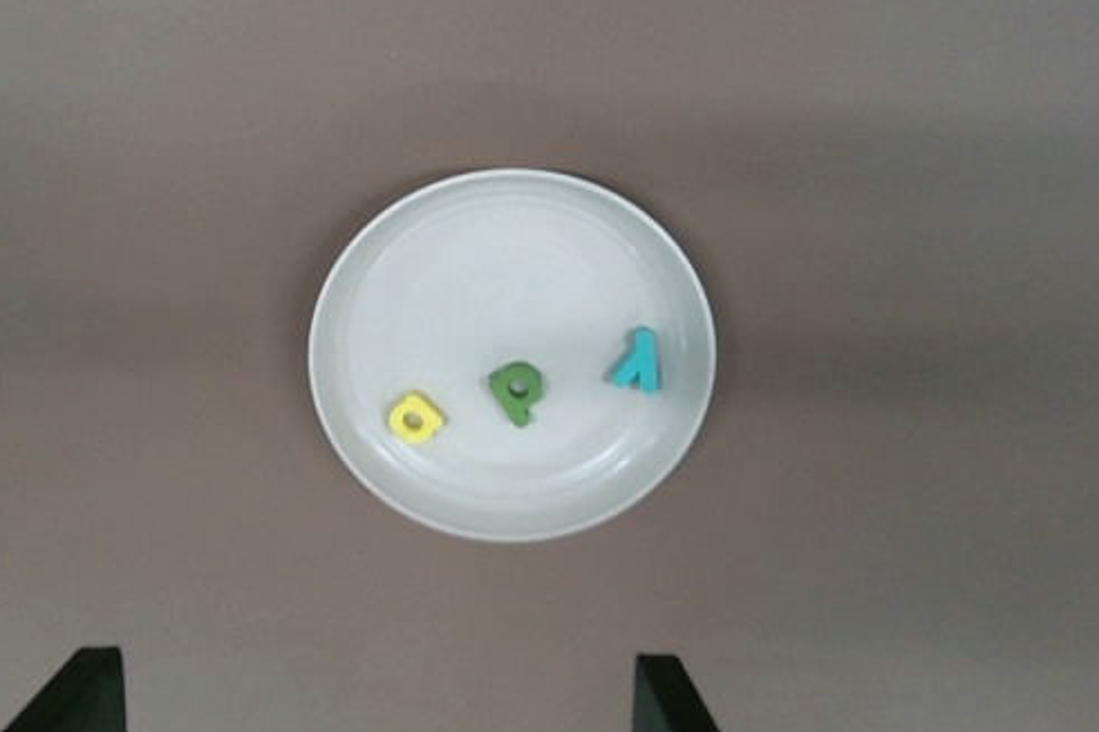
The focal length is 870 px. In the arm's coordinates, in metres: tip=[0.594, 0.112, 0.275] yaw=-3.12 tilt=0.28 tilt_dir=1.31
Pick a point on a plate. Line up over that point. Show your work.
Plate: at (495, 269)
Spot straight below the gripper: (460, 264)
Error right in the picture ≈ 0.018 m
Error up in the picture ≈ -0.002 m
Picture right, in the arm's axes = (cos(yaw), sin(yaw)) = (cos(-3.12), sin(-3.12)) = (-1.000, -0.022)
Picture up, in the arm's axes = (-sin(yaw), cos(yaw)) = (0.022, -1.000)
Move = error right * picture right + error up * picture up = 0.018 * (-1.000, -0.022) + (-0.002) * (0.022, -1.000) = (-0.018, 0.002) m
New position = tip + move = (0.594, 0.112) + (-0.018, 0.002) = (0.576, 0.114) m
Length of the move = sqrt((-0.018)^2 + 0.002^2) = 0.018 m
Lined up to begin with (within 0.02 m)? 0.018 < 0.02, so yes
